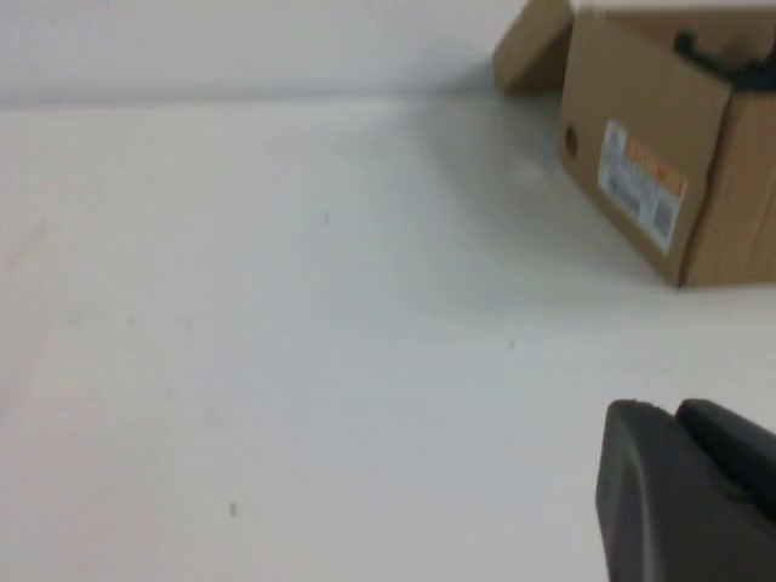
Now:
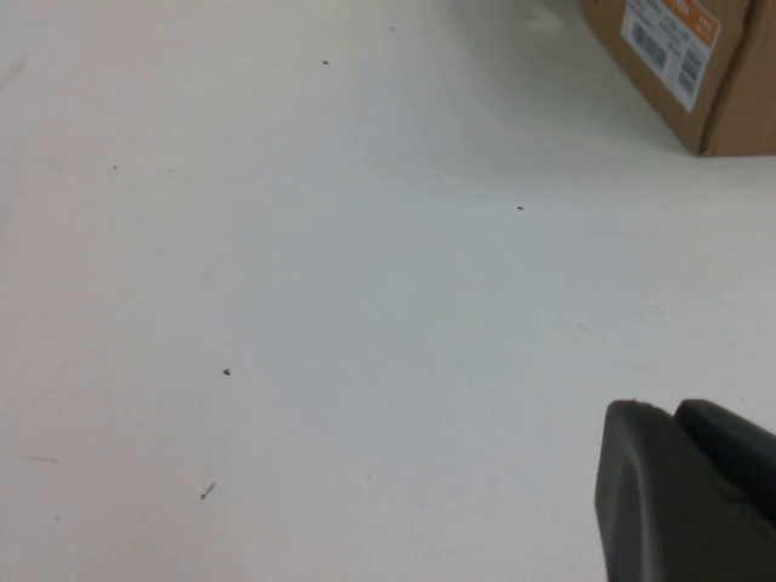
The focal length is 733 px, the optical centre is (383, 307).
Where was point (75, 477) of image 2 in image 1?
out of view
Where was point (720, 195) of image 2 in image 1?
[703, 329]
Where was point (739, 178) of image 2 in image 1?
[719, 312]
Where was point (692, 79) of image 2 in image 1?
[666, 224]
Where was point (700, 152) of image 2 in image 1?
[679, 285]
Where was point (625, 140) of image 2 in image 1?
[610, 279]
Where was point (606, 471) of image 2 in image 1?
on the gripper
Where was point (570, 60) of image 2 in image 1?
[554, 207]
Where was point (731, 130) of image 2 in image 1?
[707, 268]
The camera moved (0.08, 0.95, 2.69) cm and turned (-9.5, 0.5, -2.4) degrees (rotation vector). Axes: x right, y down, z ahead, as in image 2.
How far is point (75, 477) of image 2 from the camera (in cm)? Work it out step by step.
In image 1: out of view, so can't triangulate
Depth by eye ≈ 24.5 cm
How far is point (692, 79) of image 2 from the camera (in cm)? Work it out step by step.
In image 1: (666, 224)
Lens distortion: small
Without the rotation = (666, 224) rotated by (9.5, -0.5, 2.4) degrees = (673, 110)
Shift in y = 110 - 79 = 31 px
Pixels from centre = 110 - 307 = -197 px
Depth = (focal length × move down - pixels from centre × move ahead) / shift = (733 × 0.95 - (-197) × 2.69) / 31 = (696.35 - (-529.93)) / 31 = 1226.28 / 31 = 39.6 cm
